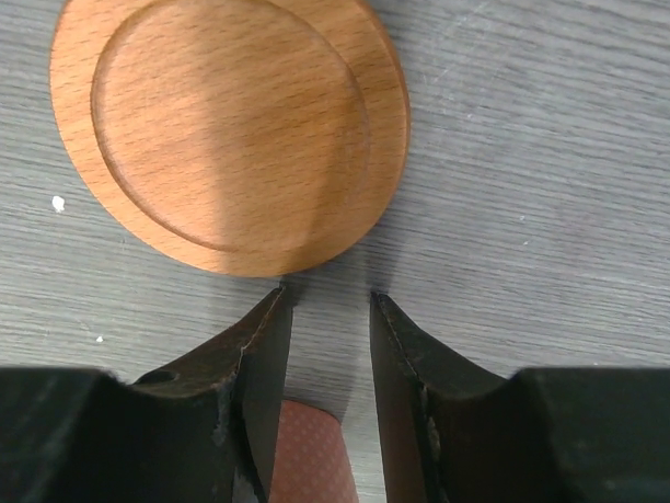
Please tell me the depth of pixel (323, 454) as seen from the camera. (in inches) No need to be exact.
~7 in
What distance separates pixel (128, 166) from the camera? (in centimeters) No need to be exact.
~11 cm
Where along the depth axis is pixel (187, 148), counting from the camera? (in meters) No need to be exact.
~0.11 m
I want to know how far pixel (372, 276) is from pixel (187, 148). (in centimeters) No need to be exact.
~7 cm
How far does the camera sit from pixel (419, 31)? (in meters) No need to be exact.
~0.10 m
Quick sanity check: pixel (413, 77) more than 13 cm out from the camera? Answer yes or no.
no
